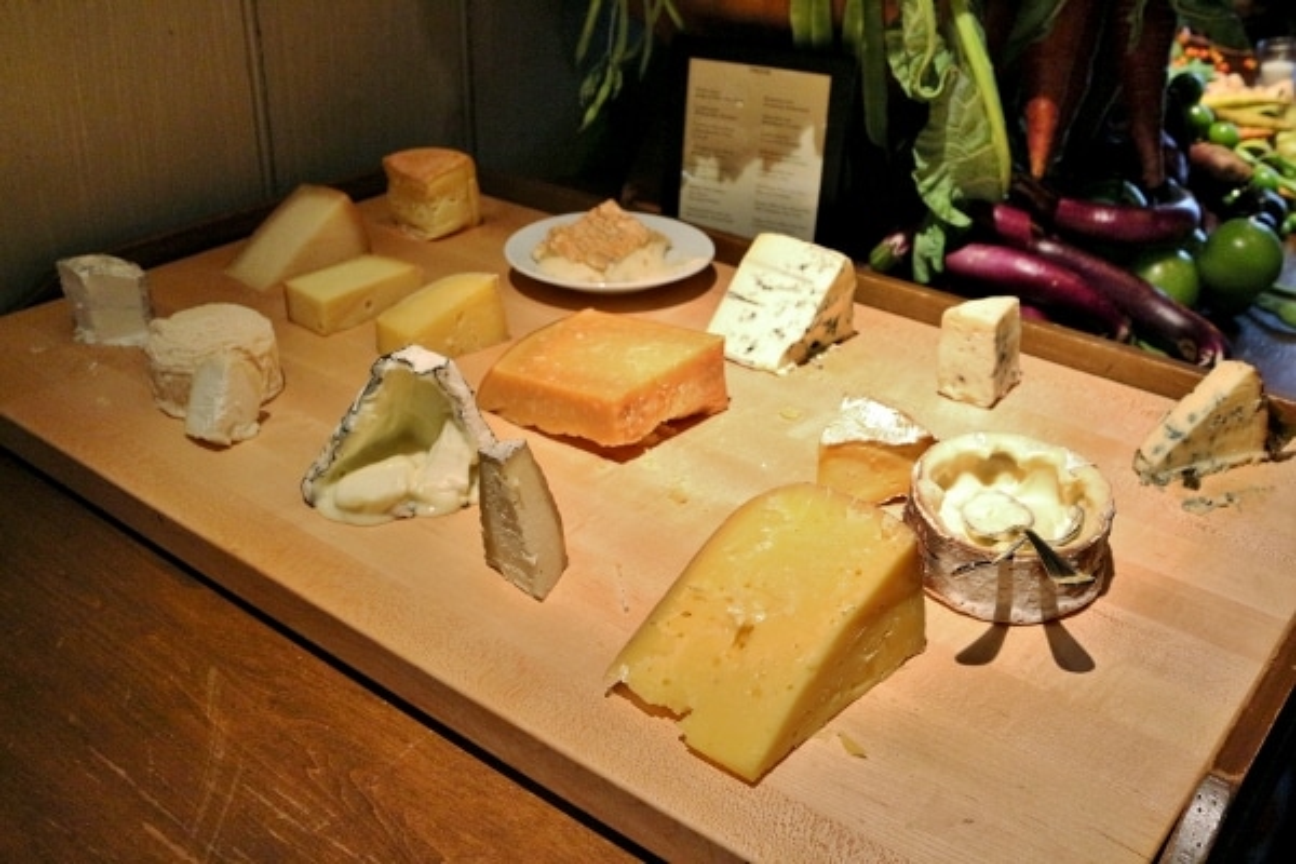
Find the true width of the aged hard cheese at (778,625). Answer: It measures about 108 mm.
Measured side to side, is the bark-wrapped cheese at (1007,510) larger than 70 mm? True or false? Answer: true
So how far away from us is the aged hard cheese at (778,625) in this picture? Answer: 906 mm or so.
